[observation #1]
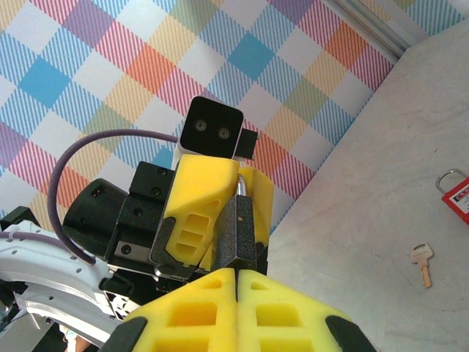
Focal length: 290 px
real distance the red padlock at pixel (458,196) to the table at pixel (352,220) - 7.0 inches
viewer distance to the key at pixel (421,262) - 11.7 inches
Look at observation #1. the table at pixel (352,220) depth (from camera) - 17.7 inches
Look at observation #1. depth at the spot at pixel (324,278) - 16.4 inches
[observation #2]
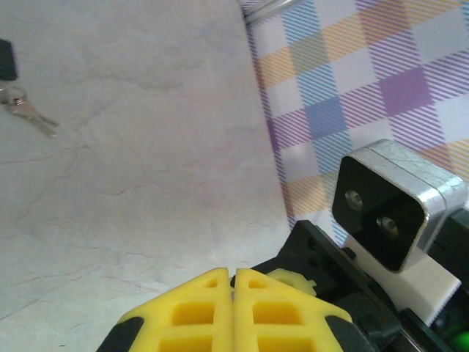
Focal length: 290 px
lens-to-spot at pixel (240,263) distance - 17.4 inches
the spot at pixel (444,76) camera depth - 23.2 inches
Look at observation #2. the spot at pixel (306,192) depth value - 28.6 inches
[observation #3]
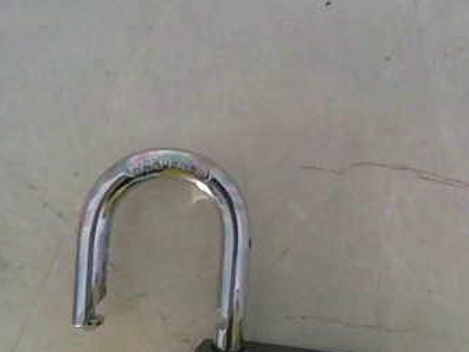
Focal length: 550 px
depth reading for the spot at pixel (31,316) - 3.7 inches
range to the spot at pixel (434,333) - 3.5 inches
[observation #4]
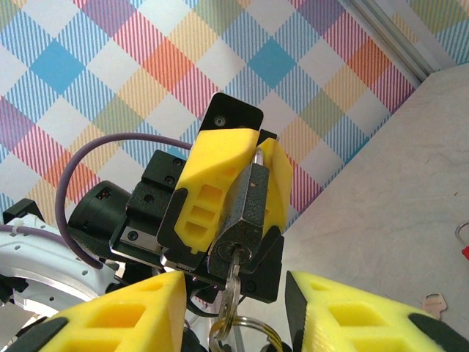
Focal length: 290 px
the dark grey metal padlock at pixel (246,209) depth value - 3.5 inches
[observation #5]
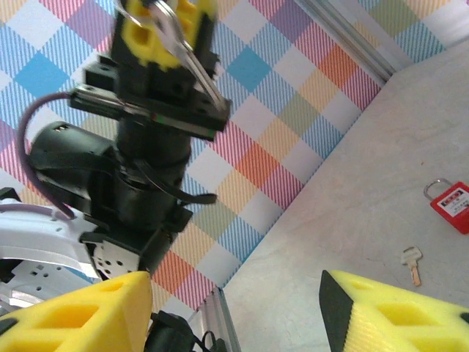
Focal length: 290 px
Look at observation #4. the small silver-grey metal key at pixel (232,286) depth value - 3.6 inches
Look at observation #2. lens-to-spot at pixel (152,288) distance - 11.4 inches
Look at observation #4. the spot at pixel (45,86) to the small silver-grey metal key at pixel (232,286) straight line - 29.0 inches
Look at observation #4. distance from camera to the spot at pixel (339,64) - 27.8 inches
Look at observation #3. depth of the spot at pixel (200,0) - 3.7 inches
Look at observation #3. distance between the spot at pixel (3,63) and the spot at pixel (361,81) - 2.3 inches
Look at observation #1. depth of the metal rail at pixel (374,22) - 27.7 inches
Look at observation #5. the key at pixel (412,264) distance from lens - 12.2 inches
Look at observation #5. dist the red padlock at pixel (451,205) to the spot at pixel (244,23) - 25.0 inches
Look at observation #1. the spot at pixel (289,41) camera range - 28.1 inches
